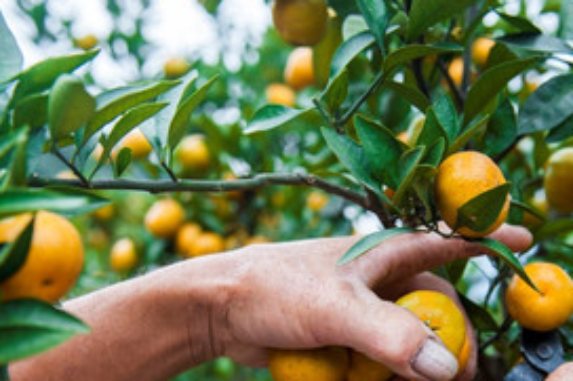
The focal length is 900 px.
From the lens, the ripe orange seen at (41, 257) is about 17 in away.
